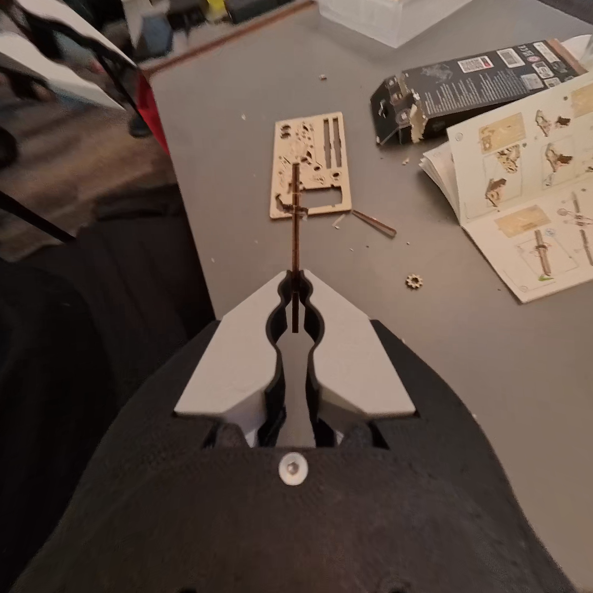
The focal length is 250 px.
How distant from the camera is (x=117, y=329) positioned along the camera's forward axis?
25.5 centimetres

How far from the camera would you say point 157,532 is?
41 mm

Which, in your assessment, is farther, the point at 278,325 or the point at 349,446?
the point at 278,325

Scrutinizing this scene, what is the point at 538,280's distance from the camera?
213 millimetres

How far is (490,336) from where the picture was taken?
204 mm

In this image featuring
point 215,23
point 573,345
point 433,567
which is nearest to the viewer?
point 433,567

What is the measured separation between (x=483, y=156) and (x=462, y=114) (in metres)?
0.084

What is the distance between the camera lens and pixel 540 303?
0.207 metres

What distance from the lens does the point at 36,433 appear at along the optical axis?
172 mm

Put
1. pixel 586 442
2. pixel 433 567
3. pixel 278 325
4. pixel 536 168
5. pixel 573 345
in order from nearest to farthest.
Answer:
1. pixel 433 567
2. pixel 278 325
3. pixel 586 442
4. pixel 573 345
5. pixel 536 168

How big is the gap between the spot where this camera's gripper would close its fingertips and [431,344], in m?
0.138

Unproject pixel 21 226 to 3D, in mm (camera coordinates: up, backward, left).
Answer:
(391, -1395, 1541)

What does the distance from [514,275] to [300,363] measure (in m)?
0.203

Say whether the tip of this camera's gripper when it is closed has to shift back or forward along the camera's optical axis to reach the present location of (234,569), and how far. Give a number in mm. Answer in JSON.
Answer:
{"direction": "back", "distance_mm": 115}

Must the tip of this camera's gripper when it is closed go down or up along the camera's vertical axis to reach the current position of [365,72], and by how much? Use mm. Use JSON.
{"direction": "up", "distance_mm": 310}

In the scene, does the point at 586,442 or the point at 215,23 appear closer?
the point at 586,442

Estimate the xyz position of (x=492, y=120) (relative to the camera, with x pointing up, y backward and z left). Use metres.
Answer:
(0.154, -0.218, -0.172)

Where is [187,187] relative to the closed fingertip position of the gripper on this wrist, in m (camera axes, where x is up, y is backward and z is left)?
(0.130, -0.177, 0.145)

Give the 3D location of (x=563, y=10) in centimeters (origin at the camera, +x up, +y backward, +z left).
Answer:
(39.3, -34.1, -36.6)

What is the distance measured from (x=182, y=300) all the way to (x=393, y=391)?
0.245 m

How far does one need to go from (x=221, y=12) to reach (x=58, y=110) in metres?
2.256

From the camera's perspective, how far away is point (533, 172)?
0.231 metres

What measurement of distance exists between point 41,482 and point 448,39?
65.7cm

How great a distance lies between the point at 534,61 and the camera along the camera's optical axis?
0.271 metres

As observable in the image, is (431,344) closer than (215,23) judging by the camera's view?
Yes

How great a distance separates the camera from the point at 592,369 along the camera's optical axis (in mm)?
184

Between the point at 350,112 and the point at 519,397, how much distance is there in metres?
0.366
